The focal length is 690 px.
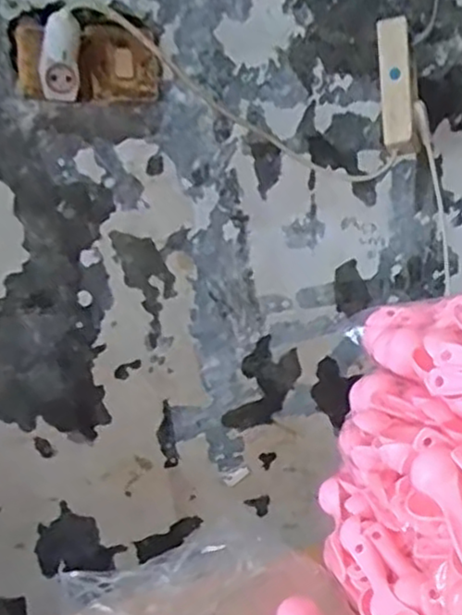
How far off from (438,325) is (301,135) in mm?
546

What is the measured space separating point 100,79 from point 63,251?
0.229 meters

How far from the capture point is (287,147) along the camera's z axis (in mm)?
1065

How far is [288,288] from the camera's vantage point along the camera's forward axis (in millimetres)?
1106

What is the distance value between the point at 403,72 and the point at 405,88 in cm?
2.1

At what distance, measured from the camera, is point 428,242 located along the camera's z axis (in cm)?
112.5

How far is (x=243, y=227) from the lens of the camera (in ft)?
3.527

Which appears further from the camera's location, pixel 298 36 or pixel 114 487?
pixel 114 487

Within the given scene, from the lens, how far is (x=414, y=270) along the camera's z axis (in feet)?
3.735

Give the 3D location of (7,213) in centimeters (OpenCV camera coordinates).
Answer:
(-29.3, -11.6, 104.2)

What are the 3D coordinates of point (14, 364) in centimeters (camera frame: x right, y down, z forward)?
(-31.1, 9.2, 108.5)

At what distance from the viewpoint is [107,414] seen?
112.1 cm

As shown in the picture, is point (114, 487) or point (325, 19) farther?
point (114, 487)

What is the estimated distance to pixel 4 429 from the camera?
1.110m

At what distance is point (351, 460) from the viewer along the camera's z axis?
56.2cm

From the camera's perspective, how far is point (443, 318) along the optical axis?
1.883 feet

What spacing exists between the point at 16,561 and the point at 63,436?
245 millimetres

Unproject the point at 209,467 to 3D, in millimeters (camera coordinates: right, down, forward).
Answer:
(-36, 273, 1169)

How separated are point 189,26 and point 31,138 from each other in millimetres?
255

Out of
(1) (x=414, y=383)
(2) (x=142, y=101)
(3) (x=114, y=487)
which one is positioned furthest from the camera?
(3) (x=114, y=487)

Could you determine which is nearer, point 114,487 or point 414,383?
point 414,383

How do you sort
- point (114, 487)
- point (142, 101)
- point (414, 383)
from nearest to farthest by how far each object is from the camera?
point (414, 383) < point (142, 101) < point (114, 487)

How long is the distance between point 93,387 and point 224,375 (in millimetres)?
200
